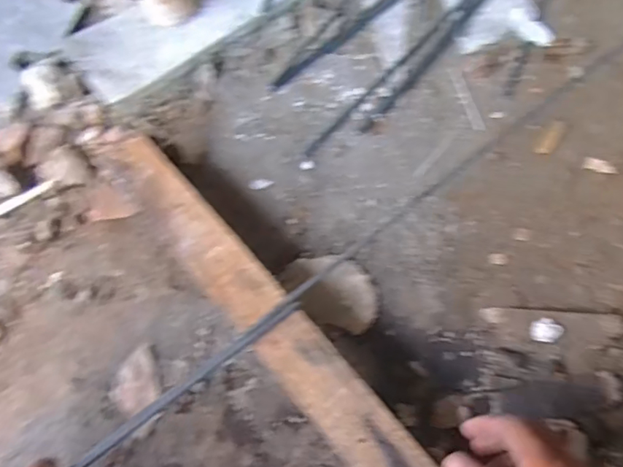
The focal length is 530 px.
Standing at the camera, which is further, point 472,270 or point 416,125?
point 416,125

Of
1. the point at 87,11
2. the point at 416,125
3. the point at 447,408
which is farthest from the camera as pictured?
the point at 87,11

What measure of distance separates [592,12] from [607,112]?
0.17 m

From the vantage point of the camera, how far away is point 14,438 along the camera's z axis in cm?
53.6

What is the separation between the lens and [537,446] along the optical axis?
0.37m

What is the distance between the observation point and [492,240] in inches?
23.47

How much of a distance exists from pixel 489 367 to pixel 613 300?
0.524ft

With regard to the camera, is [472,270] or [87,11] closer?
[472,270]

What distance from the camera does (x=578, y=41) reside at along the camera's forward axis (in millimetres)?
680

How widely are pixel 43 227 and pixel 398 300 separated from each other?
1.345 ft

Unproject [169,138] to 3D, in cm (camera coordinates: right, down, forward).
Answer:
(-17.4, -12.0, 68.2)

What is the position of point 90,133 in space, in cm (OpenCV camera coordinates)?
(-27.2, -12.6, 69.0)

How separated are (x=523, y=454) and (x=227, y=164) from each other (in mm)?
463

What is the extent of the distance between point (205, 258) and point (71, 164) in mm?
235

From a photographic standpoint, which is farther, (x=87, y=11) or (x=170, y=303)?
(x=87, y=11)

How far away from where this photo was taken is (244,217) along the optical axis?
63.3 cm

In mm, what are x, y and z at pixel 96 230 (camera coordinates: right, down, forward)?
(-245, -6, 645)

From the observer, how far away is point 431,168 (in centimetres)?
63.8

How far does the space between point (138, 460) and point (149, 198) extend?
26.2cm

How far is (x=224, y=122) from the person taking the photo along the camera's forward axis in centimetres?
70.0

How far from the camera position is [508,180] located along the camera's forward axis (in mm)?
616

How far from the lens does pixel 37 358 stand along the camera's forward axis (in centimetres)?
57.2

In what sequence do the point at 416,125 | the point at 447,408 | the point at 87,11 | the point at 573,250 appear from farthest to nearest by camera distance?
the point at 87,11, the point at 416,125, the point at 573,250, the point at 447,408
